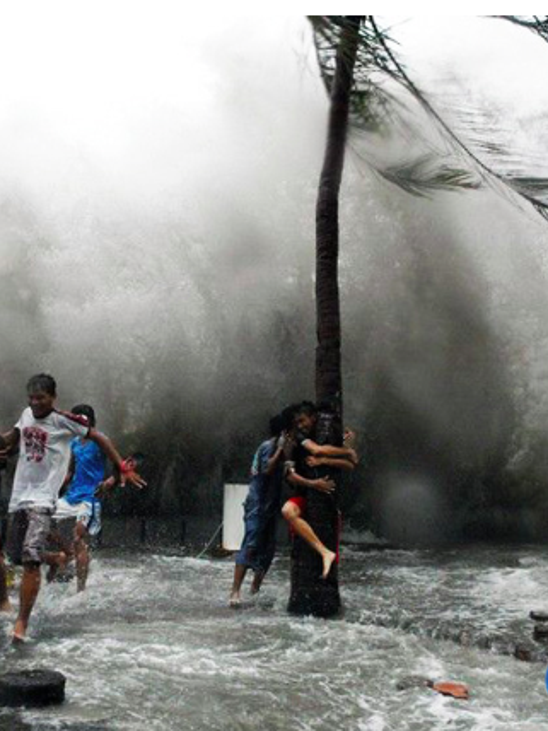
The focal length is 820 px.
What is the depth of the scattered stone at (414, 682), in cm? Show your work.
Edges: (396, 683), (432, 681)
Actual size: about 16.2 cm
Apparent size = sqrt((432 - 396)^2 + (683 - 681)^2) = 36 px
Distance = focal length * actual size / apparent size = 820 * 16.2 / 36 = 369.0 cm
